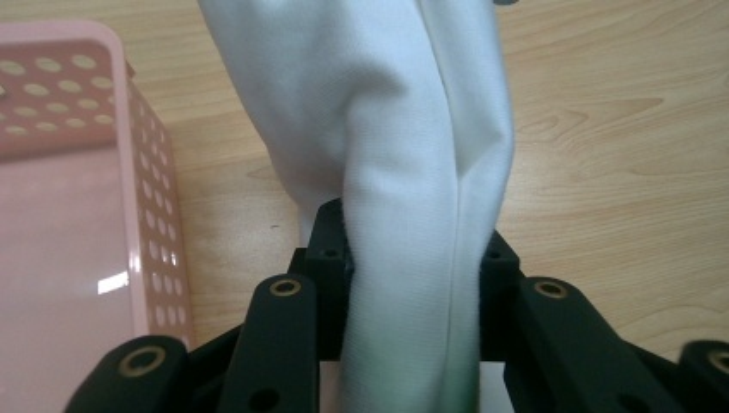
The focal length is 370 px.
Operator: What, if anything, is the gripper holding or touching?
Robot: A white piece of fabric
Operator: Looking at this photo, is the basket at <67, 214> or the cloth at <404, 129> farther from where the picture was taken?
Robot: the basket
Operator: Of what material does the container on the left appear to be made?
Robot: Pink plastic
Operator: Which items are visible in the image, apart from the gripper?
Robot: White cloth, pink basket, wood-grain surface
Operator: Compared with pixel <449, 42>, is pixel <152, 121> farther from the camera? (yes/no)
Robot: yes
